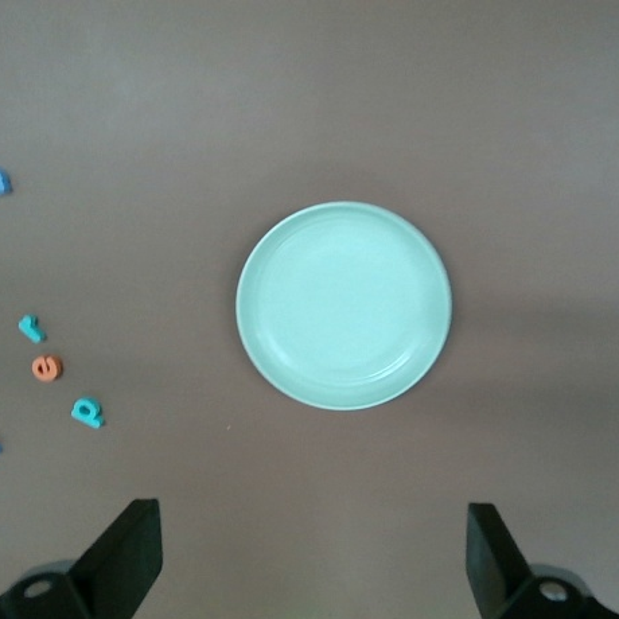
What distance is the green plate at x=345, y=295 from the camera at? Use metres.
0.50
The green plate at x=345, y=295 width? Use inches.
8
